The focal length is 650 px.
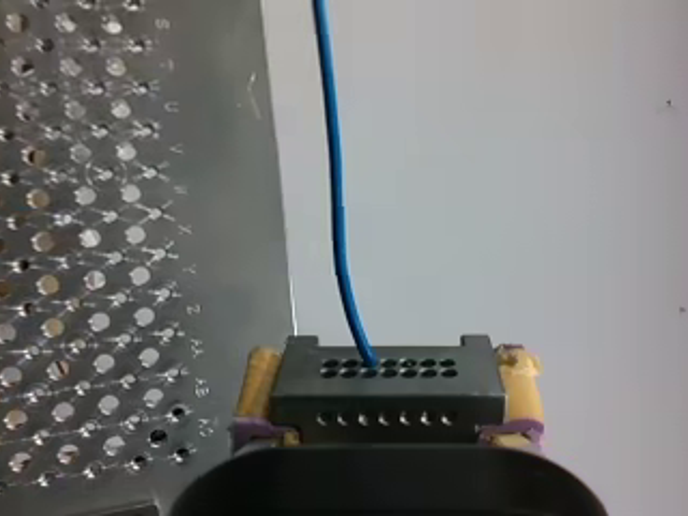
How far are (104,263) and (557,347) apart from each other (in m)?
0.27

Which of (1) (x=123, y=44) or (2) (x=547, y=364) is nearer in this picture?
(1) (x=123, y=44)

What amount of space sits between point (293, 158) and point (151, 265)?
94mm

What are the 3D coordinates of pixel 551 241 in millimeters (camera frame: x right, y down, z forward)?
(132, -10, 406)

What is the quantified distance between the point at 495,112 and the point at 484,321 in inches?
5.05

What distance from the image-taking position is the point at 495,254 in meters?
0.40

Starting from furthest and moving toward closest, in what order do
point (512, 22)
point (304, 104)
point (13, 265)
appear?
1. point (512, 22)
2. point (304, 104)
3. point (13, 265)

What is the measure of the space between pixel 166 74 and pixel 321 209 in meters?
0.10

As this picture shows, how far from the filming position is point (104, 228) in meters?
0.32

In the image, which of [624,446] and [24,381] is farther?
[624,446]

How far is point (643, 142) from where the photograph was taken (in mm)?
423

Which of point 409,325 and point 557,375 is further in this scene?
point 557,375

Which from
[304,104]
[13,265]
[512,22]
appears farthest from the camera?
[512,22]

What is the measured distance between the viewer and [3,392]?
0.997 ft

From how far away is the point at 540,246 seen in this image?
40.4cm

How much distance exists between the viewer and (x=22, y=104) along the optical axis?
1.008 ft

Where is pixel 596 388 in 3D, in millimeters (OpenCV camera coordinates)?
(166, 85, 415)

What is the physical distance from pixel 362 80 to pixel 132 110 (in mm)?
126

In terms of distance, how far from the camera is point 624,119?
41.9cm

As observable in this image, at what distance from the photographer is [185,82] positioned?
12.87 inches

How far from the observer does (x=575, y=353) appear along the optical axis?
1.348ft

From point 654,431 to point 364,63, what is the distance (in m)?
0.31

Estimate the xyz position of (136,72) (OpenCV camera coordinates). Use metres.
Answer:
(-0.099, -0.089, 0.321)
